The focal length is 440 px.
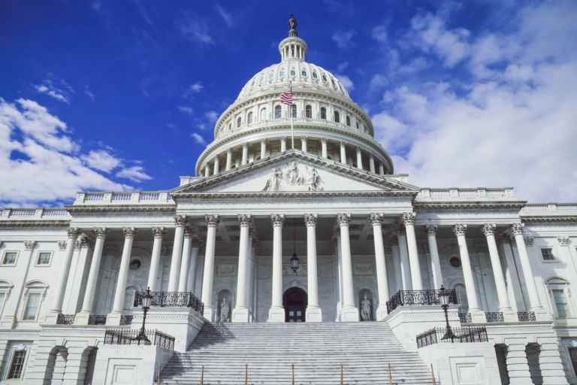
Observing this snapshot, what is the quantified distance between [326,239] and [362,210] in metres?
8.48

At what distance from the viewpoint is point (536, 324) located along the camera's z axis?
33.7 meters

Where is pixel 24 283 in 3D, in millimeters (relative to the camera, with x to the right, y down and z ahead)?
(-24760, 8488, 41344)

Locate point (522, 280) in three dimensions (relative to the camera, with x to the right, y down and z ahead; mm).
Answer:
(20483, 7726, 38594)

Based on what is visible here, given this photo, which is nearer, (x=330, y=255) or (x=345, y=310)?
(x=345, y=310)

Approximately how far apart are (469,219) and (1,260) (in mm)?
44152

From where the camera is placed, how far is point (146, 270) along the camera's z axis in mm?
42750

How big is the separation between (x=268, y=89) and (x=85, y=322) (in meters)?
41.0

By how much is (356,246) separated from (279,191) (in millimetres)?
11449

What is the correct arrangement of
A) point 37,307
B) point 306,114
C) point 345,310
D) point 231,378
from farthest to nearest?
point 306,114 > point 37,307 > point 345,310 > point 231,378

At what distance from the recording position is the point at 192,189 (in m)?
37.2

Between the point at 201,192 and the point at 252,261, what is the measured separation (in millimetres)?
8435

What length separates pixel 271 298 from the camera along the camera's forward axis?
42.1 metres

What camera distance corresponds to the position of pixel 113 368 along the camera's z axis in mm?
19719

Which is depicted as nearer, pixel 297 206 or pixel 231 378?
pixel 231 378

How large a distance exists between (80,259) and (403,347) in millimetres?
29233

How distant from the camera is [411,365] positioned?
907 inches

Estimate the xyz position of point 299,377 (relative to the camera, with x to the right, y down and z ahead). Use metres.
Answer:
(0.54, 9.18, 21.94)

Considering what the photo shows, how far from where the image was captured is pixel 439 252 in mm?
42844

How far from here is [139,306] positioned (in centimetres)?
2838

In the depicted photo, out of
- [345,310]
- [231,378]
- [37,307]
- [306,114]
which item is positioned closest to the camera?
[231,378]

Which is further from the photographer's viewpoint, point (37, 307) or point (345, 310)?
point (37, 307)

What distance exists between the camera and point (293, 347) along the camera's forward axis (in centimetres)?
2603
